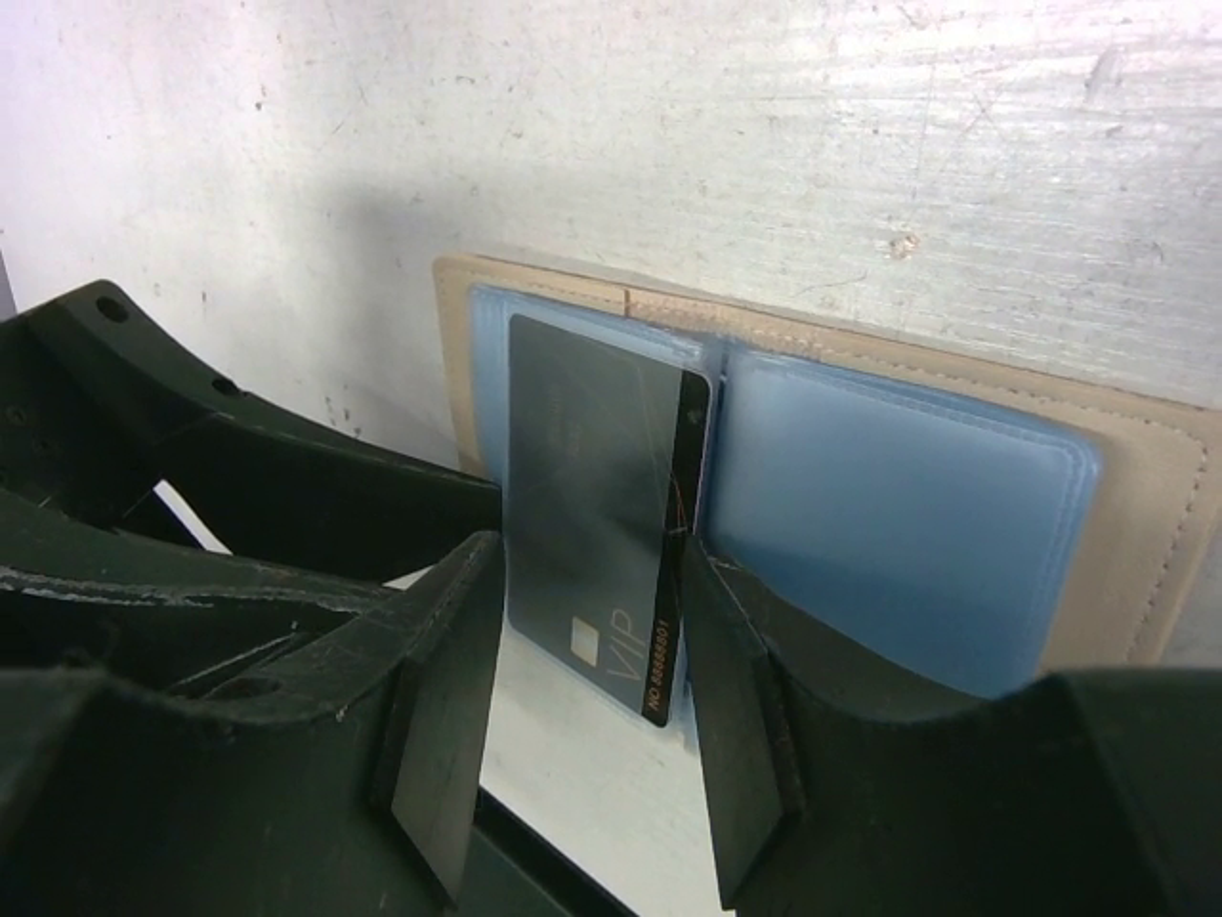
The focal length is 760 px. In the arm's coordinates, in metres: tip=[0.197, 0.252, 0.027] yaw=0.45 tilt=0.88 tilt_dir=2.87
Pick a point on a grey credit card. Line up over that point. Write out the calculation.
Grey credit card: at (608, 421)
Spot straight below the gripper: (645, 525)
Offset right in the picture ≈ -0.010 m
Offset up in the picture ≈ 0.020 m
Picture right, in the arm's axes = (cos(yaw), sin(yaw)) = (cos(0.45), sin(0.45)) = (0.900, 0.435)
Picture up, in the arm's axes = (-sin(yaw), cos(yaw)) = (-0.435, 0.900)
Move = offset right * picture right + offset up * picture up = -0.010 * (0.900, 0.435) + 0.020 * (-0.435, 0.900) = (-0.018, 0.014) m
New position = tip + move = (0.197, 0.252) + (-0.018, 0.014) = (0.179, 0.266) m
Distance to move = sqrt((-0.018)^2 + 0.014^2) = 0.023 m
Lined up before the move (within 0.02 m)? 0.023 >= 0.02, so no
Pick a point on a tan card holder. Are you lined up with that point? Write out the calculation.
Tan card holder: at (1152, 516)
Spot straight below the gripper: (645, 525)
Offset right in the picture ≈ 0.085 m
Offset up in the picture ≈ 0.024 m
Picture right, in the arm's axes = (cos(yaw), sin(yaw)) = (cos(0.45), sin(0.45)) = (0.900, 0.435)
Picture up, in the arm's axes = (-sin(yaw), cos(yaw)) = (-0.435, 0.900)
Move = offset right * picture right + offset up * picture up = 0.085 * (0.900, 0.435) + 0.024 * (-0.435, 0.900) = (0.066, 0.059) m
New position = tip + move = (0.197, 0.252) + (0.066, 0.059) = (0.263, 0.311) m
Distance to move = sqrt(0.066^2 + 0.059^2) = 0.089 m
Lined up (within 0.02 m)? 0.089 >= 0.02, so no
